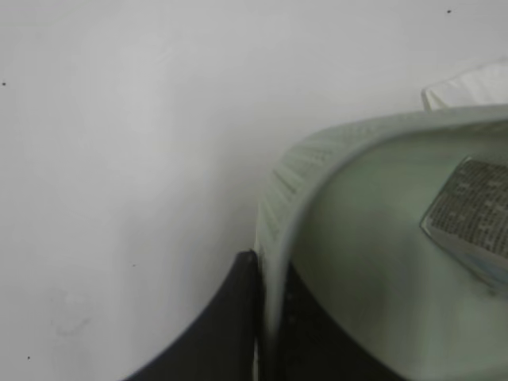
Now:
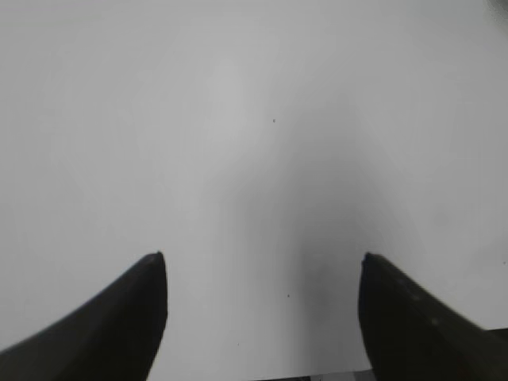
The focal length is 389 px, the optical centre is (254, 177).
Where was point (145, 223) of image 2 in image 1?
out of view
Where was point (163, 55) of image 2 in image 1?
out of view
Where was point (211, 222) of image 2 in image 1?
out of view
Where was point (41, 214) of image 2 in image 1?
out of view
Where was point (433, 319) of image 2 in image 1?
on the gripper
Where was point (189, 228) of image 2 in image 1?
out of view
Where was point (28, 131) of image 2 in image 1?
out of view
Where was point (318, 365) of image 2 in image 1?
out of view
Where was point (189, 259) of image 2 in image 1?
out of view
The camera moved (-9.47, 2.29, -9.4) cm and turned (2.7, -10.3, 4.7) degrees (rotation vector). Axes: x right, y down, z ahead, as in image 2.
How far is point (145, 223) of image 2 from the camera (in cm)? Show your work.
In image 1: out of view, so can't triangulate
Depth by eye: about 30.8 cm
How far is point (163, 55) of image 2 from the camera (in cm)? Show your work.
In image 1: out of view, so can't triangulate
Depth by eye: about 29.5 cm
